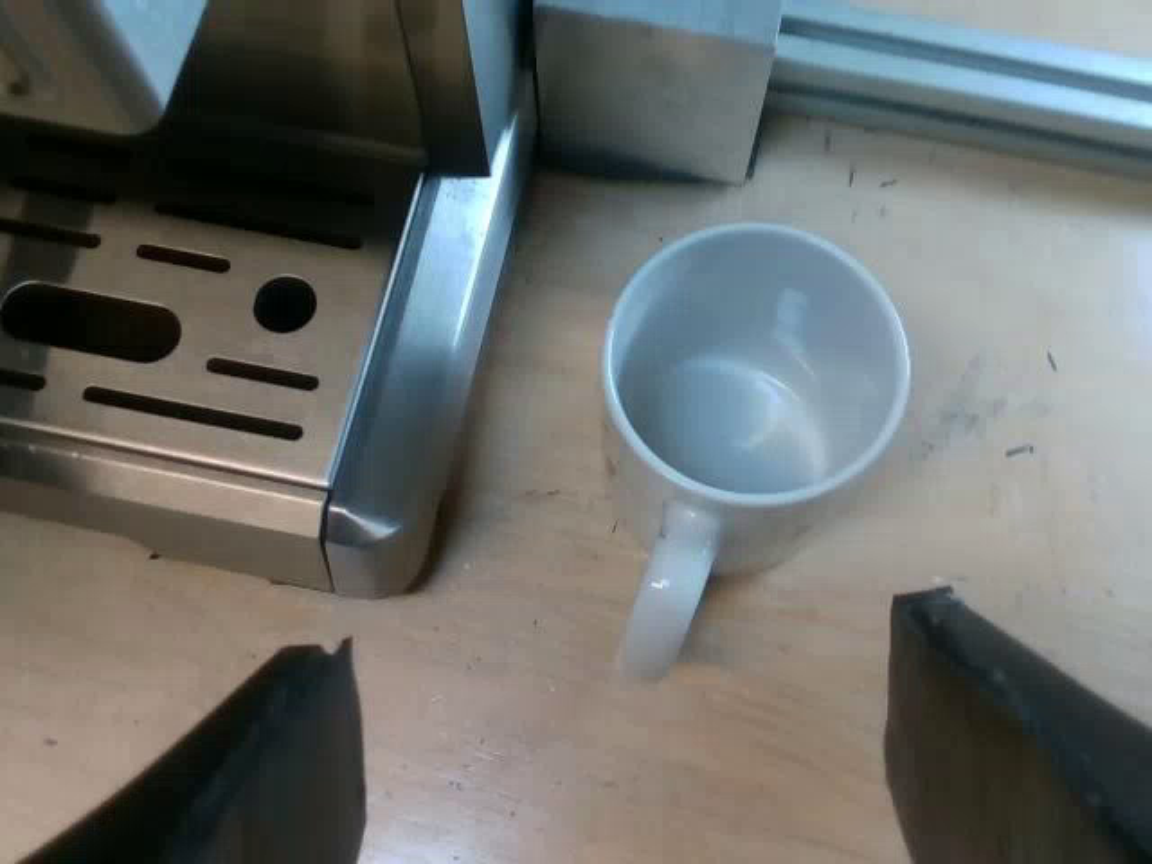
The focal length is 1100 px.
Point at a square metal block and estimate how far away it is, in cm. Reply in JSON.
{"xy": [657, 80], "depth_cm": 36.1}
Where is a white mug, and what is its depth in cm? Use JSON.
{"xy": [756, 387], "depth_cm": 37.4}
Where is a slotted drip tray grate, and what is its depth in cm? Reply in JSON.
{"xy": [162, 332], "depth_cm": 33.8}
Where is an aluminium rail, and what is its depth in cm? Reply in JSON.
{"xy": [972, 72], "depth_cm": 39.3}
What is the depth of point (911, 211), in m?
0.409
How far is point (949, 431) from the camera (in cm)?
38.2
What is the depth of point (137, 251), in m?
0.343
